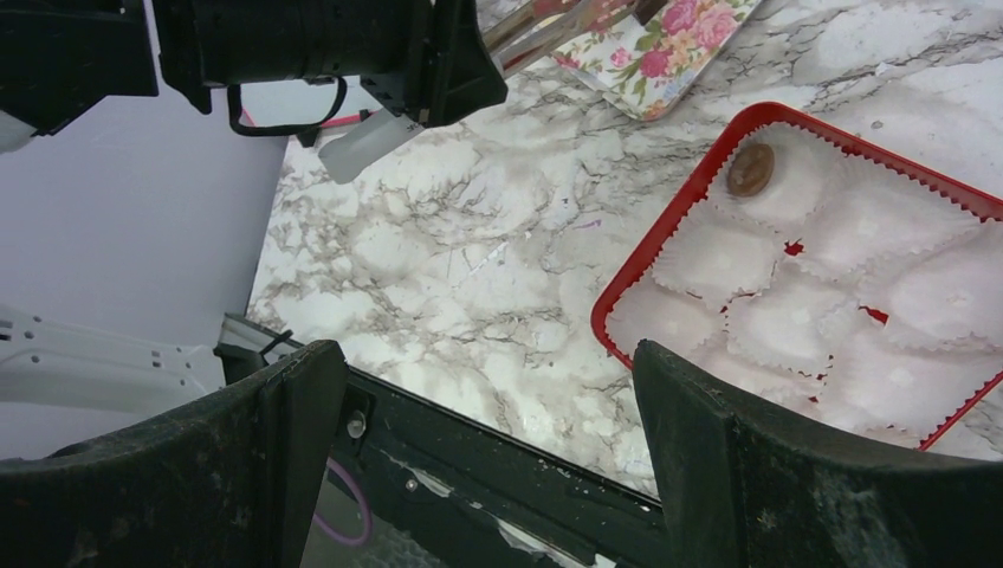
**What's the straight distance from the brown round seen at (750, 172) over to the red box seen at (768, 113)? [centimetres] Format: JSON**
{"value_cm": 4.1}

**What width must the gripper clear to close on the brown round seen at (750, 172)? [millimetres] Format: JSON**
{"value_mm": 26}

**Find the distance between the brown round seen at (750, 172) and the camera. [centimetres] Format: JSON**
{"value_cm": 34.1}

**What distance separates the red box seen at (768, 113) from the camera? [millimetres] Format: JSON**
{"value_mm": 313}

